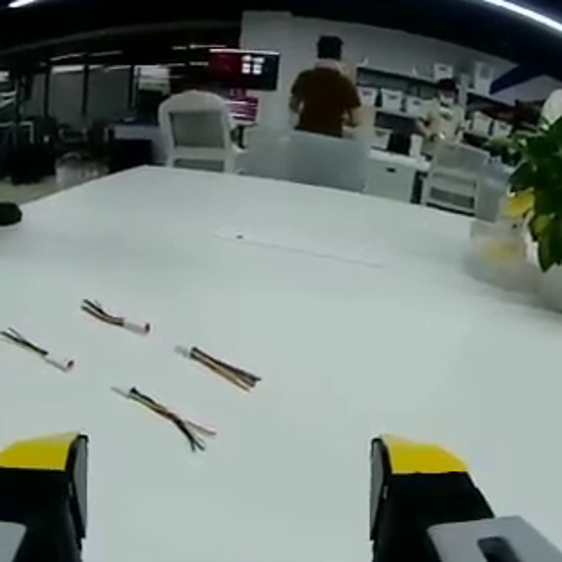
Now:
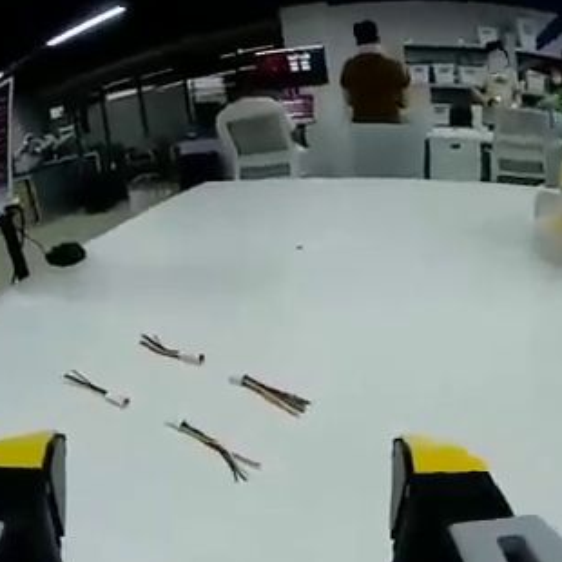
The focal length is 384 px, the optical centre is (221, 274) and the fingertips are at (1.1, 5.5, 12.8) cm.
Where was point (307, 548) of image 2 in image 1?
[270, 520]
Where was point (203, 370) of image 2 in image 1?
[149, 339]
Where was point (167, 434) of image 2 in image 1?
[115, 399]
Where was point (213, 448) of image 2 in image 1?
[165, 416]
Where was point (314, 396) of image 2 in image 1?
[263, 373]
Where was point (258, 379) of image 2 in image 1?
[208, 352]
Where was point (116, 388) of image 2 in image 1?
[59, 350]
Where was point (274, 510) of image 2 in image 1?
[231, 481]
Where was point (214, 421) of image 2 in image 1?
[164, 389]
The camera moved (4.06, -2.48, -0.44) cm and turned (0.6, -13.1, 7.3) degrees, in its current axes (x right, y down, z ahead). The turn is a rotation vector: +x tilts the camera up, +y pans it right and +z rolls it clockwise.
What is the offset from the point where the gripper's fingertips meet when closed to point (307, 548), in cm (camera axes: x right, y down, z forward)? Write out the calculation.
In image 1: (270, 520)
Lens distortion: large, but it mostly cancels out here
With the camera's turn undone = (270, 520) rotated by (-0.6, 13.1, -7.3) degrees = (399, 528)
Parallax in x = 399 - 307 = 92 px
Pixels from centre = 399 - 221 = 178 px
Depth = (focal length · move right - pixels from centre · move ahead) / parallax = (384 · 4.06 - 178 · (-0.44)) / 92 = (1559.04 - (-78.32)) / 92 = 1637.36 / 92 = 17.8 cm
Right of the camera ≈ 5.0 cm
Down from the camera ≈ 16.0 cm
Offset = (right, down, depth) - fingertips = (5.0, 16.0, 17.8) - (1.1, 5.5, 12.8) = (3.9, 10.5, 5.0) cm
Between the fingers? no
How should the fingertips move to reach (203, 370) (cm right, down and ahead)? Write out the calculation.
In image 1: (149, 339)
Lens distortion: small
With the camera's turn undone = (149, 339) rotated by (-0.6, 13.1, -7.3) degrees = (246, 345)
Parallax in x = 246 - 203 = 43 px
Pixels from centre = 246 - 221 = 25 px
Depth = (focal length · move right - pixels from centre · move ahead) / parallax = (384 · 4.06 - 25 · (-0.44)) / 43 = (1559.04 - (-11)) / 43 = 1570.04 / 43 = 36.5 cm
Right of the camera ≈ -1.7 cm
Down from the camera ≈ 9.4 cm
Offset = (right, down, depth) - fingertips = (-1.7, 9.4, 36.5) - (1.1, 5.5, 12.8) = (-2.8, 3.9, 23.7) cm
Between the fingers? no
